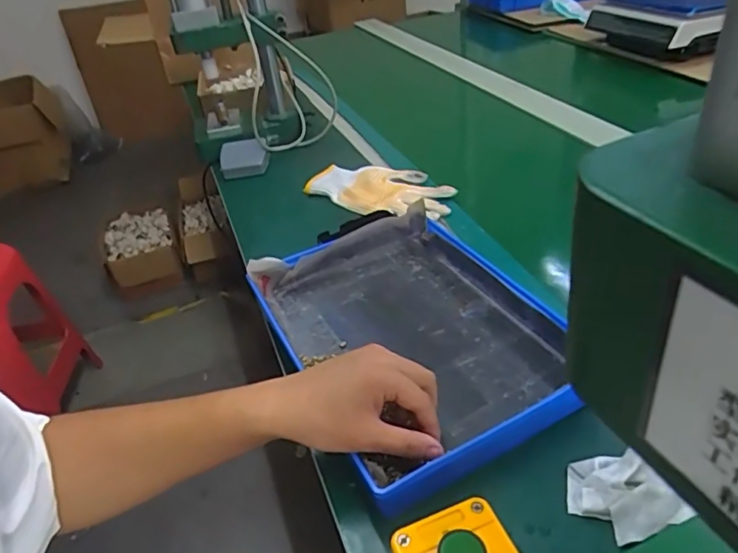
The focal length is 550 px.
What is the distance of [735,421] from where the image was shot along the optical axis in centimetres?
7.1

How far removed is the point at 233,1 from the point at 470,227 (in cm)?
57.7

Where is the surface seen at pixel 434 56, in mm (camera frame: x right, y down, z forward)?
(164, -548, 1349)

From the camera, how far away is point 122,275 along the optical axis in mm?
1918

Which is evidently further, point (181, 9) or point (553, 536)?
point (181, 9)

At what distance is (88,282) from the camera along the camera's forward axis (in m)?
2.49

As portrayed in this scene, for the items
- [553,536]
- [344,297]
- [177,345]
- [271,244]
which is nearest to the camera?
[553,536]

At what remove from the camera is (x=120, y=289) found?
6.258 feet

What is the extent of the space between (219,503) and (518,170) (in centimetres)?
100.2

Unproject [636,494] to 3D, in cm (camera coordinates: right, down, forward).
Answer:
(19.0, 15.5, 39.4)

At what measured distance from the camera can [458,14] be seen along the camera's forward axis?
1.75 m

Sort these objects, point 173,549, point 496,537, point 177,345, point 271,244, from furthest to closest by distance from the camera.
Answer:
point 177,345, point 173,549, point 271,244, point 496,537

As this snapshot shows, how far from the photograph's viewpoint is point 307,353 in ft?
1.81

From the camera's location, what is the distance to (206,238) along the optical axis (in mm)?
1909

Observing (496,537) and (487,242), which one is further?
(487,242)

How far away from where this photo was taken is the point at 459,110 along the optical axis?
52.01 inches

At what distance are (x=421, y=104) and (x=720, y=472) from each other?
4.852 ft

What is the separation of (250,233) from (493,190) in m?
0.69

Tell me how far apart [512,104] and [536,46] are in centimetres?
60.3

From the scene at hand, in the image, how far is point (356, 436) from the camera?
0.40m

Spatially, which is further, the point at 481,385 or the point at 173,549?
the point at 173,549

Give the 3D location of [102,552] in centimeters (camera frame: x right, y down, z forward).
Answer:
(-54.5, 56.4, 114.5)

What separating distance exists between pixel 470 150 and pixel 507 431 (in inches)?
39.85
